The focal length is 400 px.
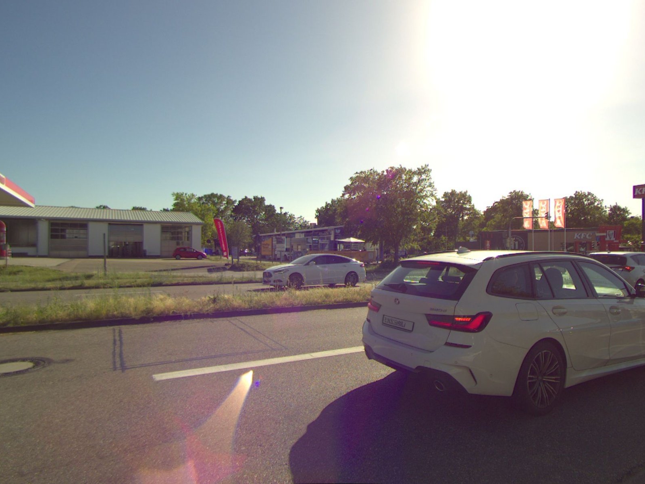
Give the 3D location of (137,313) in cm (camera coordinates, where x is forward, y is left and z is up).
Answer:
(782, 354, -132)

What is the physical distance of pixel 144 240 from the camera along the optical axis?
52.9 m

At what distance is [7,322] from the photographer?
6.88m

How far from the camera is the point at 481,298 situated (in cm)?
341

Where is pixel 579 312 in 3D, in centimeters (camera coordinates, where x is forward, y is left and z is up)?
(382, -256, -67)

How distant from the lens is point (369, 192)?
34.1m

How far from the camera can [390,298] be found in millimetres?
3860

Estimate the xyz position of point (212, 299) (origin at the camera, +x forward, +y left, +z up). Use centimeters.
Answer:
(896, 244, -123)

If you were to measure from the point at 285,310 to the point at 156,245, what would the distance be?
4925 cm

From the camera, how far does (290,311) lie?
349 inches

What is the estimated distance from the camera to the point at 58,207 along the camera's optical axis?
5411 centimetres

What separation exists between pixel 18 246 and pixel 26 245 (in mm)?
713

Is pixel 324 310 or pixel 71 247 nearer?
pixel 324 310

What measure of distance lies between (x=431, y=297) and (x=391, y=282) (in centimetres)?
63

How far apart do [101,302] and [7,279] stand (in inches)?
536

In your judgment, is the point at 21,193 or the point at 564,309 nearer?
the point at 564,309

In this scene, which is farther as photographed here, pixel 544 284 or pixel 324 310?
pixel 324 310

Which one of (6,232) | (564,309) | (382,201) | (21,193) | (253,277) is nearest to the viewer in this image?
(564,309)

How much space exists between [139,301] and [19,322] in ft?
6.37

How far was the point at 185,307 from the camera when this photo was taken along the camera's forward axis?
8.36 m

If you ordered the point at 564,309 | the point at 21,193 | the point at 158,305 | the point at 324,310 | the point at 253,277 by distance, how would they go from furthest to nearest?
the point at 21,193, the point at 253,277, the point at 324,310, the point at 158,305, the point at 564,309

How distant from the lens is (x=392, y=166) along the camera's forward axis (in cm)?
3254

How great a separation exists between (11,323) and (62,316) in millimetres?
708
